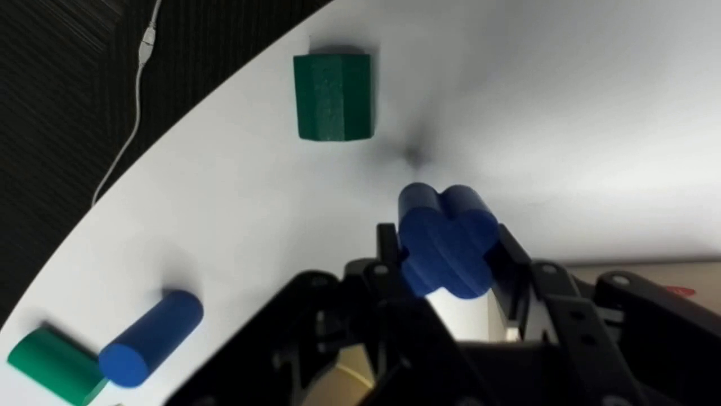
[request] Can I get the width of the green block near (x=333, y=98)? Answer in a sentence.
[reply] The green block near (x=333, y=98) is roughly 3.6 centimetres across.
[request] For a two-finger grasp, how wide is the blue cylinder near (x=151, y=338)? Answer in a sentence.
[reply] The width across the blue cylinder near (x=151, y=338) works out to 2.8 centimetres.
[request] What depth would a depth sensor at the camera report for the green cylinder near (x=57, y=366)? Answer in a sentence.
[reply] The camera is separated from the green cylinder near (x=57, y=366) by 28.9 centimetres.
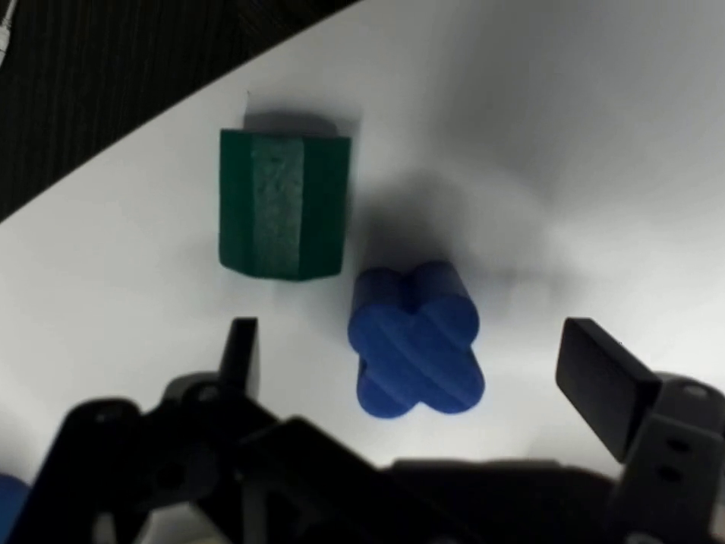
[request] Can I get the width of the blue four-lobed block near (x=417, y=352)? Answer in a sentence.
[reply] The blue four-lobed block near (x=417, y=352) is roughly 3.6 centimetres across.
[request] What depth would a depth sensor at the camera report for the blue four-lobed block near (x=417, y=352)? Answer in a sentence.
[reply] The camera is separated from the blue four-lobed block near (x=417, y=352) by 16.0 centimetres.
